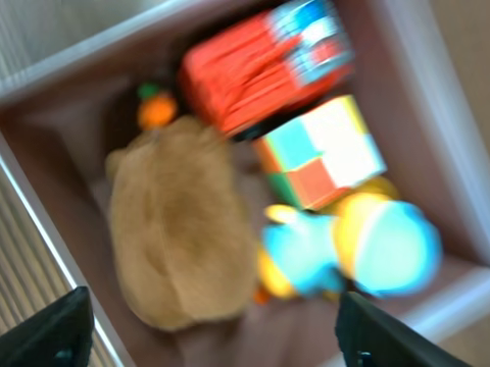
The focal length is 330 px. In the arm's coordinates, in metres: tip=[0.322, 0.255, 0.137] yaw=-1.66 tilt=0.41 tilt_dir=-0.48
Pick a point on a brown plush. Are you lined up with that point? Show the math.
Brown plush: pixel (185, 241)
Spot straight below the gripper: (199, 248)
Offset right in the image ≈ -0.007 m
Offset up in the image ≈ 0.004 m
Image right, in the arm's axes = (cos(yaw), sin(yaw)) = (cos(-1.66), sin(-1.66)) = (-0.089, -0.996)
Image up, in the arm's axes = (-sin(yaw), cos(yaw)) = (0.996, -0.089)
Move = offset right × image right + offset up × image up = -0.007 × (-0.089, -0.996) + 0.004 × (0.996, -0.089) = (0.005, 0.007) m
Target = tip + move = (0.322, 0.255) + (0.005, 0.007) = (0.327, 0.262) m
Length of the move = √(0.005² + 0.007²) = 0.009 m
Lined up (within 0.02 m)? 0.009 < 0.02, so yes
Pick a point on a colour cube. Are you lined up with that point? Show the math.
Colour cube: pixel (319, 152)
Spot straight below the gripper: (199, 248)
Offset right in the image ≈ 0.073 m
Offset up in the image ≈ 0.049 m
Image right, in the arm's axes = (cos(yaw), sin(yaw)) = (cos(-1.66), sin(-1.66)) = (-0.089, -0.996)
Image up, in the arm's axes = (-sin(yaw), cos(yaw)) = (0.996, -0.089)
Move = offset right × image right + offset up × image up = 0.073 × (-0.089, -0.996) + 0.049 × (0.996, -0.089) = (0.042, -0.077) m
Target = tip + move = (0.322, 0.255) + (0.042, -0.077) = (0.364, 0.178) m
Length of the move = √(0.042² + (-0.077)²) = 0.088 m
Lined up (within 0.02 m)? 0.088 ≥ 0.02, so no
